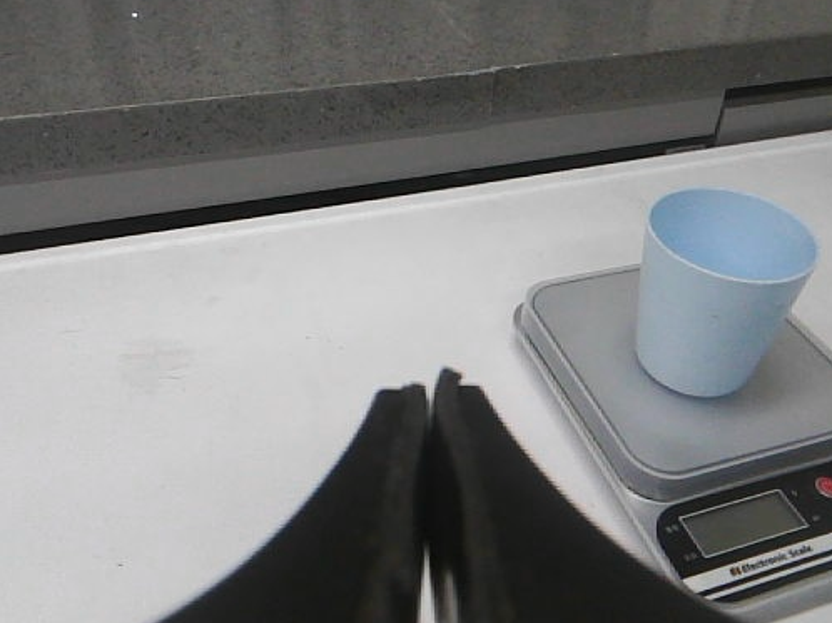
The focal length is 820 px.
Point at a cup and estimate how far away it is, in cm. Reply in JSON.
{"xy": [729, 259], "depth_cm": 41.9}
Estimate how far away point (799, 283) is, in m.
0.355
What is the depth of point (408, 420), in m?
0.110
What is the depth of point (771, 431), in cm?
39.3
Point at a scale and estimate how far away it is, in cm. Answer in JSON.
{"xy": [769, 496], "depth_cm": 38.1}
